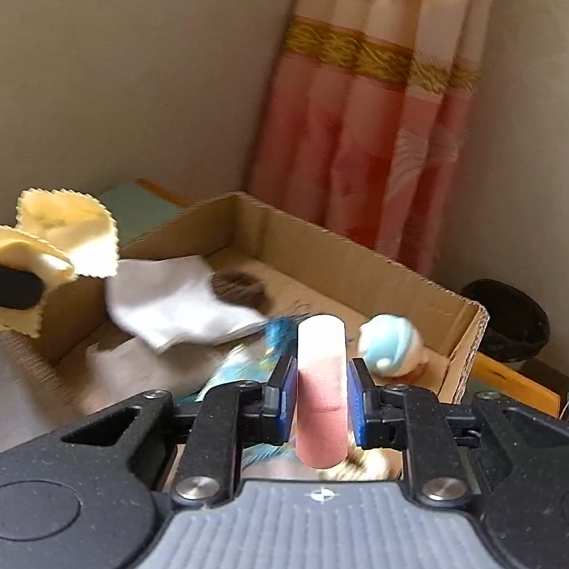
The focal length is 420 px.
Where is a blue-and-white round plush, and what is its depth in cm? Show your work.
Pixel: (390, 338)
Edges: (358, 346), (422, 346)
Apparent size = 422 − 358 = 64 px
Real size ≈ 4.8 cm
Distance from the camera = focal length × real size / apparent size = 420 × 4.8 / 64 = 31.5 cm
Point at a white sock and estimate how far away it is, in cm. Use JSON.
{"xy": [174, 301], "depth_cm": 31.9}
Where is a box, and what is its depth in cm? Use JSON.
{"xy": [465, 352], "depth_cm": 29.1}
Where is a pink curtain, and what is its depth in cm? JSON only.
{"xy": [381, 111], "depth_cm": 65.3}
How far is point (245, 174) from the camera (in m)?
0.795
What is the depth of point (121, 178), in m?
0.509
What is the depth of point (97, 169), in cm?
46.1
